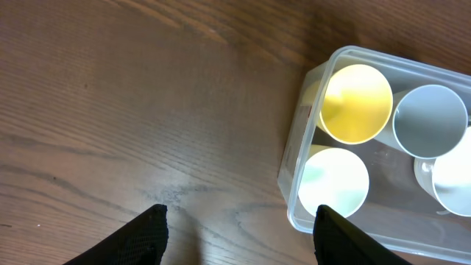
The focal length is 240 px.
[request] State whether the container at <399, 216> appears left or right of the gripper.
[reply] right
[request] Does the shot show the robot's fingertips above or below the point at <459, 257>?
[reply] above
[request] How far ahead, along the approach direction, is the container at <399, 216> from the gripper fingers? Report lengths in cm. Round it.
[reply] 19 cm
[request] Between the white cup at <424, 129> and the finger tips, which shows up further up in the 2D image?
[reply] the white cup at <424, 129>
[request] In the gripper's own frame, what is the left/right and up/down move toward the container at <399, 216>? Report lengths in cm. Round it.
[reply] right: 24 cm / down: 20 cm
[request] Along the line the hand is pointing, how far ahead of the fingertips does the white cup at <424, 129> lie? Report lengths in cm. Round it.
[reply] 18 cm
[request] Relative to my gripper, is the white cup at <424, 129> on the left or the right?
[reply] right
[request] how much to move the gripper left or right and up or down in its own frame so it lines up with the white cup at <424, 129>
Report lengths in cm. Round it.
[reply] right: 22 cm / down: 5 cm
